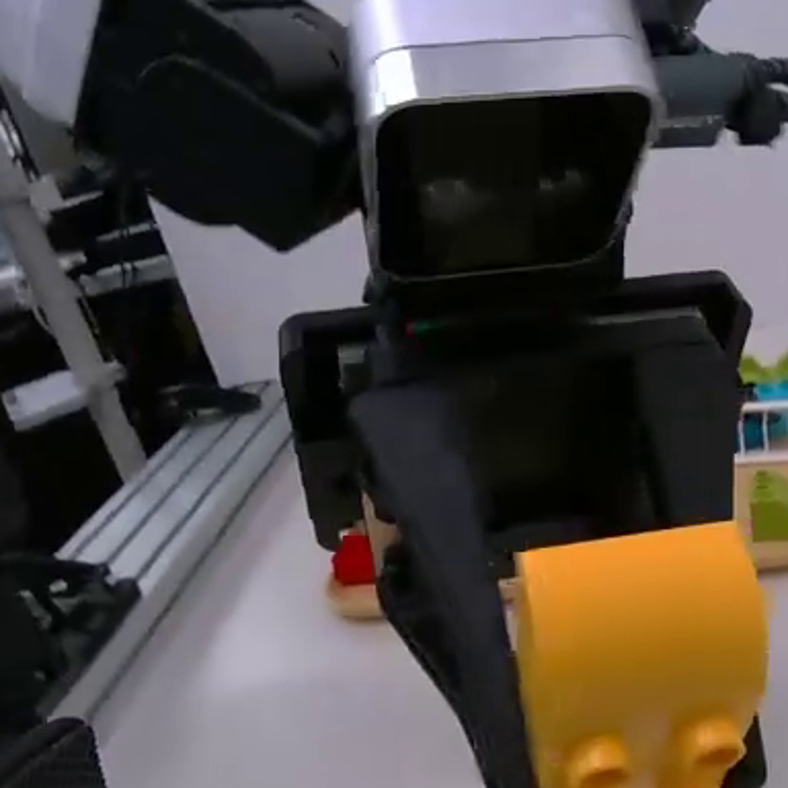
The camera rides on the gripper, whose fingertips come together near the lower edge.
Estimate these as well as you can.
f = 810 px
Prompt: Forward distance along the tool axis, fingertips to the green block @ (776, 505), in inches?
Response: 13.5 inches

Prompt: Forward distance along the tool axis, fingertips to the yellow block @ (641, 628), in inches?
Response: 0.8 inches

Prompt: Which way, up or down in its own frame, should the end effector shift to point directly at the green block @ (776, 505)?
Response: down

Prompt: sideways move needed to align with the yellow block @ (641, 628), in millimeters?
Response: right by 22 millimeters

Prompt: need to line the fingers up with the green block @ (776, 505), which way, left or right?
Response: right

